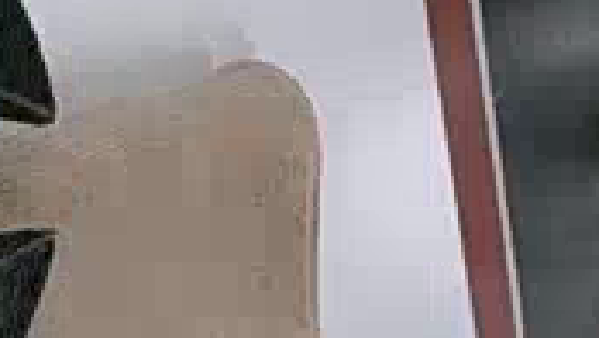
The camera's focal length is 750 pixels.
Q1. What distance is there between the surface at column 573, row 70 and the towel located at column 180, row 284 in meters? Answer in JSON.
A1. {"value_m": 4.49}

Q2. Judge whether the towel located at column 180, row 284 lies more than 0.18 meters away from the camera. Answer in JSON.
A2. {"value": true}

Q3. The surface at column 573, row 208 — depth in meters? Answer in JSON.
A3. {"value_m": 4.25}

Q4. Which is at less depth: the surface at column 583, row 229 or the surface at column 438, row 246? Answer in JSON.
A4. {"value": "surface at column 438, row 246"}

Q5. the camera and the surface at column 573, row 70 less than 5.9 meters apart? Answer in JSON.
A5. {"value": true}

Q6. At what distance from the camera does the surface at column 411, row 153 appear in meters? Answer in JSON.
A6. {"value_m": 0.53}

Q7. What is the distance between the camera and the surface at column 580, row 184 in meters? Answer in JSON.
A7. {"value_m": 4.44}

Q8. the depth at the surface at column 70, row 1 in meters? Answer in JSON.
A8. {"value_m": 0.29}

